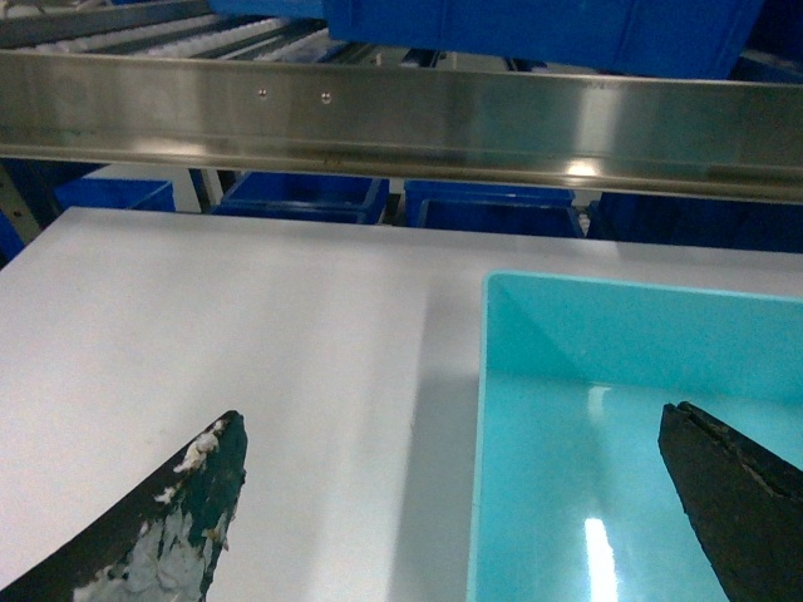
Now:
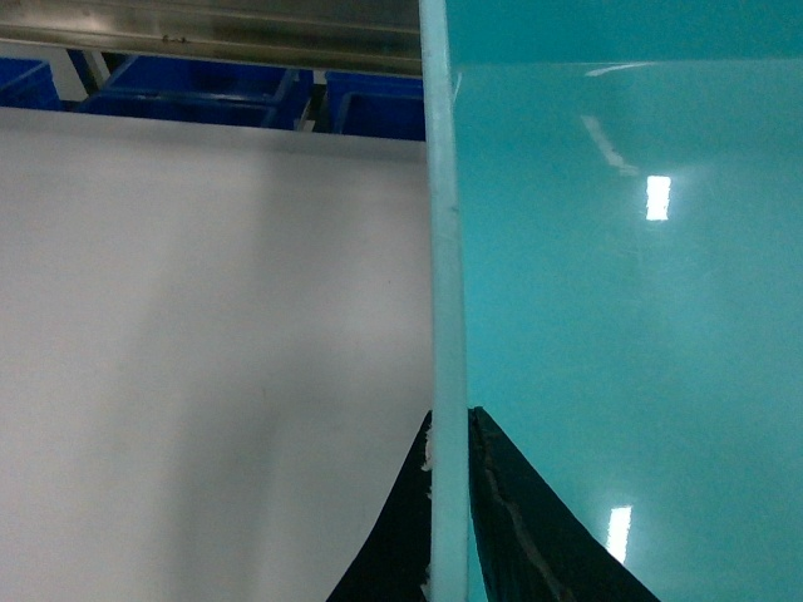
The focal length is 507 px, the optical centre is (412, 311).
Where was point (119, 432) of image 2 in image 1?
[286, 447]
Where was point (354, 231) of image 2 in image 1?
[454, 298]
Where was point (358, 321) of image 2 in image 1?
[465, 367]
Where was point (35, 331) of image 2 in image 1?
[216, 372]
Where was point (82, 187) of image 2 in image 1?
[238, 267]
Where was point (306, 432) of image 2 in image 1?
[432, 450]
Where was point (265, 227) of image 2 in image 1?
[383, 296]
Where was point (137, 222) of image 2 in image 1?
[283, 292]
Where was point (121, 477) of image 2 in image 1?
[290, 480]
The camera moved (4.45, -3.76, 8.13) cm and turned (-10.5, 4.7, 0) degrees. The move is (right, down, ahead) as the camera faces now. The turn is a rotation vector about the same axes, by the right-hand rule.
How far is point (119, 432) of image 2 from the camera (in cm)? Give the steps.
Same point in image 1: (286, 447)
Lens distortion: small
Corrected for the turn = (286, 447) rotated by (10.5, -4.7, 0) degrees = (246, 353)
Disparity in x = 246 - 119 = 127 px
Pixels from centre = 246 - 412 = -166 px
Depth = (focal length * move right - pixels from centre * move ahead) / disparity = (507 * 4.45 - (-166) * 8.13) / 127 = (2256.15 - (-1349.58)) / 127 = 3605.73 / 127 = 28.4 cm
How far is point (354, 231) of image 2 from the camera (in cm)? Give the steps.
Same point in image 1: (454, 298)
Lens distortion: small
Corrected for the turn = (454, 298) rotated by (10.5, -4.7, 0) degrees = (413, 204)
Disparity in x = 413 - 354 = 59 px
Pixels from centre = 413 - 412 = 1 px
Depth = (focal length * move right - pixels from centre * move ahead) / disparity = (507 * 4.45 - 1 * 8.13) / 59 = (2256.15 - 8.13) / 59 = 2248.02 / 59 = 38.1 cm
